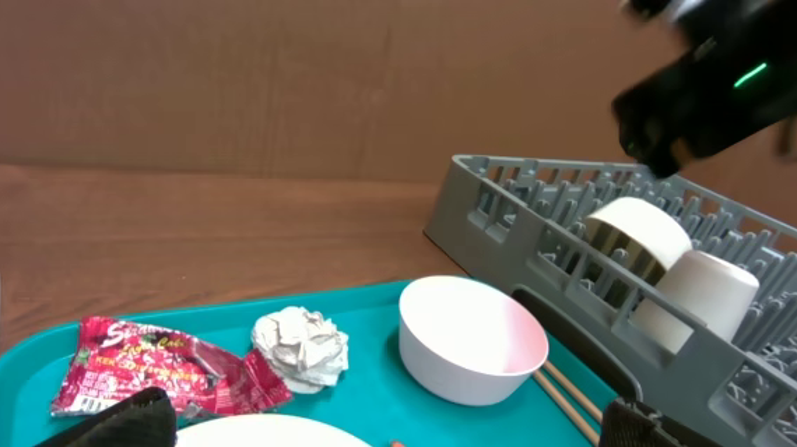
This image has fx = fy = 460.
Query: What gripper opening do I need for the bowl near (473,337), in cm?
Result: Maybe 11.4 centimetres.
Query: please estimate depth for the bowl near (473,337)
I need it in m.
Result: Close to 0.376 metres.
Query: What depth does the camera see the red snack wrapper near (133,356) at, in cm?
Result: Somewhere near 27.8 centimetres.
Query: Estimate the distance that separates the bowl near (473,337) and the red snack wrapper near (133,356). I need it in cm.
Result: Roughly 24.7 centimetres.
